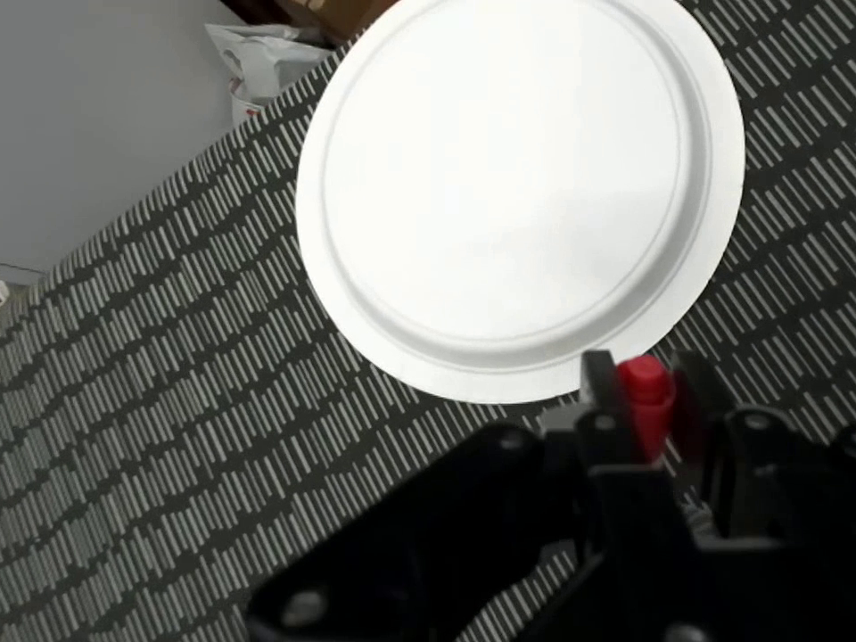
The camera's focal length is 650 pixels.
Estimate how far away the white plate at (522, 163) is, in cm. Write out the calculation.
Real span ≈ 25.4 cm
Edge pixels: (297, 201), (738, 201)
Apparent span = 738 − 297 = 441 px
Distance = focal length × real span / apparent span = 650 × 25.4 / 441 = 37.4 cm
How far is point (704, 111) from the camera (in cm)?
34.0
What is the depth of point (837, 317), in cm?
31.3
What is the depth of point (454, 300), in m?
0.36
